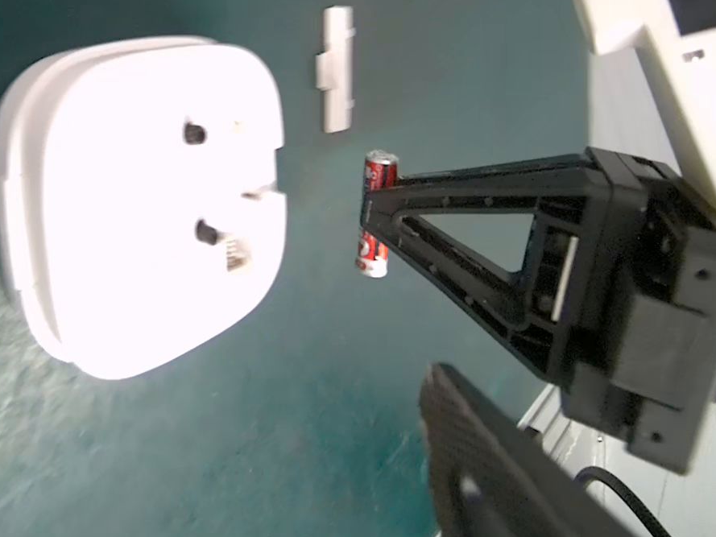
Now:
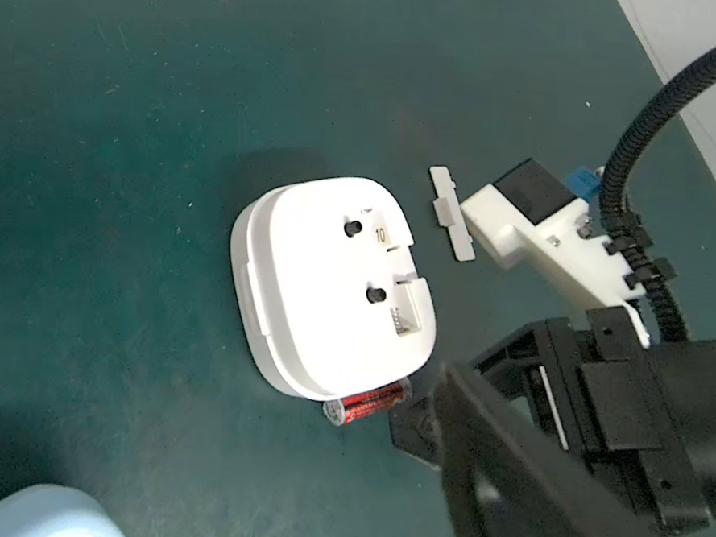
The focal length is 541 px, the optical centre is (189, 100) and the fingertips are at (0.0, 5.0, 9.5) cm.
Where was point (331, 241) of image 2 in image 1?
[161, 150]
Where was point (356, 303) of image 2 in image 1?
[180, 242]
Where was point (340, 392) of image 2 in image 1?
[119, 377]
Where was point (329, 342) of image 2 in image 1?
[115, 303]
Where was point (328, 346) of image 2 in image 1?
[110, 311]
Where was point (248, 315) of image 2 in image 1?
[4, 252]
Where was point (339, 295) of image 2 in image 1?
[155, 233]
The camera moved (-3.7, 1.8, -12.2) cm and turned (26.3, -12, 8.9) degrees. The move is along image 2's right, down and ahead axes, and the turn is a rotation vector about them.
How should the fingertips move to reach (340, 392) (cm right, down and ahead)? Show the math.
Same point in image 1: (119, 377)
Lens distortion: small
With the camera's turn undone = (119, 377) rotated by (-26.3, 12, -8.9) degrees = (320, 833)
Parallax in y = 833 - 392 = 441 px
Pixels from centre = 833 - 100 = 733 px
Depth = (focal length · move down - pixels from centre · move ahead) / parallax = (541 · 1.8 - 733 · (-12.2)) / 441 = (973.8 - (-8942.6)) / 441 = 9916.4 / 441 = 22.5 cm
Right of the camera ≈ 6.3 cm
Down from the camera ≈ 11.4 cm
Offset = (right, down, depth) - fingertips = (6.3, 11.4, 22.5) - (0.0, 5.0, 9.5) = (6.3, 6.4, 13.0) cm
If I closed now, would that point be between the fingertips? no
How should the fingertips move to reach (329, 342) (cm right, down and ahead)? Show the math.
Same point in image 1: (115, 303)
Lens distortion: small
With the camera's turn undone = (115, 303) rotated by (-26.3, 12, -8.9) degrees = (293, 680)
Parallax in y = 680 - 342 = 338 px
Pixels from centre = 680 - 100 = 580 px
Depth = (focal length · move down - pixels from centre · move ahead) / parallax = (541 · 1.8 - 580 · (-12.2)) / 338 = (973.8 - (-7076)) / 338 = 8049.8 / 338 = 23.8 cm
Right of the camera ≈ 6.1 cm
Down from the camera ≈ 10.0 cm
Offset = (right, down, depth) - fingertips = (6.1, 10.0, 23.8) - (0.0, 5.0, 9.5) = (6.1, 5.0, 14.3) cm
If I closed now, would that point be between the fingertips? no
